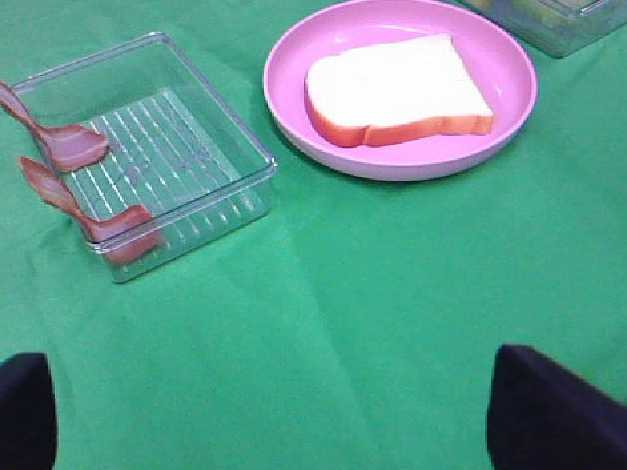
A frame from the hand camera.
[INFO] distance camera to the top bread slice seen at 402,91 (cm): 50.6
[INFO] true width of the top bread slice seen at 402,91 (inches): 5.2
